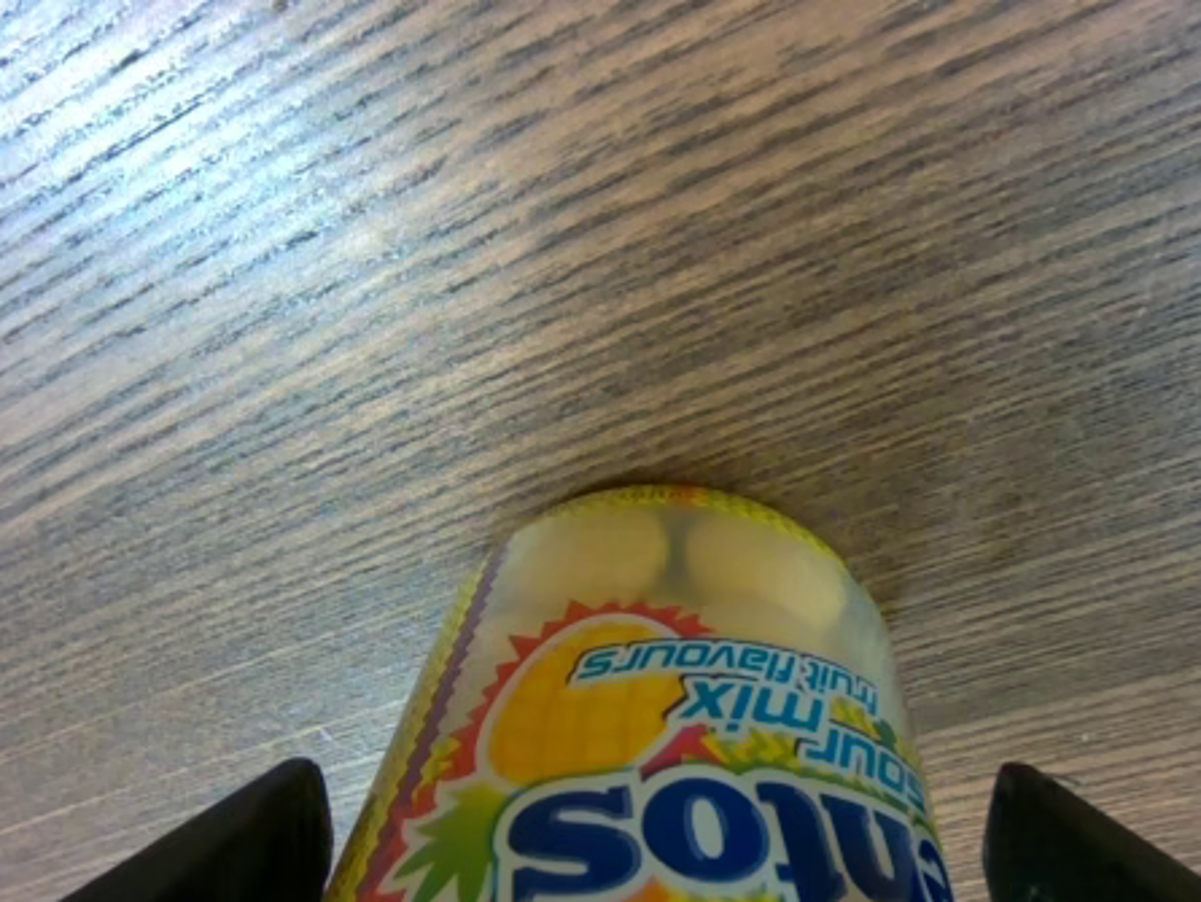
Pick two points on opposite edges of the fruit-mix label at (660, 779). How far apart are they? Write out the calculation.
Physical size ≈ 4.9 cm
Edge pixels: (381, 779), (919, 779)
Size in pixels = 919 − 381 = 538 px
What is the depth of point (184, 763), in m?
0.141
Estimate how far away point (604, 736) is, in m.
0.071
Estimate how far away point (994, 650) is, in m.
0.116
